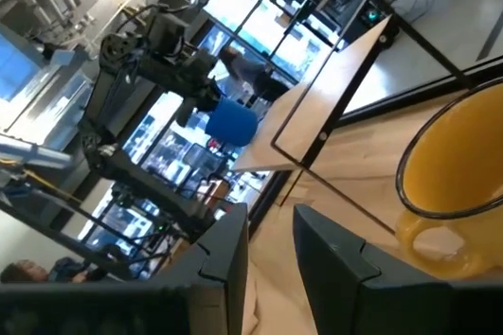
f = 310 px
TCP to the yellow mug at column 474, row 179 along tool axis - 0.135 m.
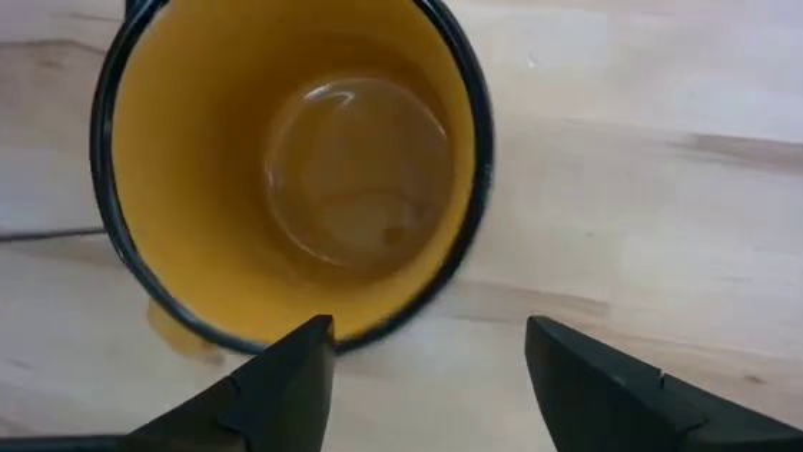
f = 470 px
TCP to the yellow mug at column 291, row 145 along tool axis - 0.125 m.
